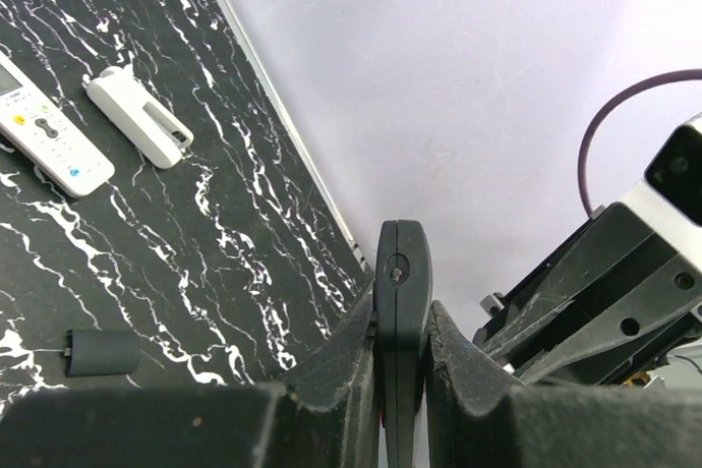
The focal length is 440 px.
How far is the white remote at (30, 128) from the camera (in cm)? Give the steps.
True size: about 5.0 cm
Endpoints: (14, 145), (54, 104)
Size in pixels = sqrt((54 - 14)^2 + (145 - 104)^2) = 57 px
Depth = focal length * true size / size in pixels = 440 * 5.0 / 57 = 38.6 cm
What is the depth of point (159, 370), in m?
0.42
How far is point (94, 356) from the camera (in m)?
0.37
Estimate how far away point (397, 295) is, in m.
0.10
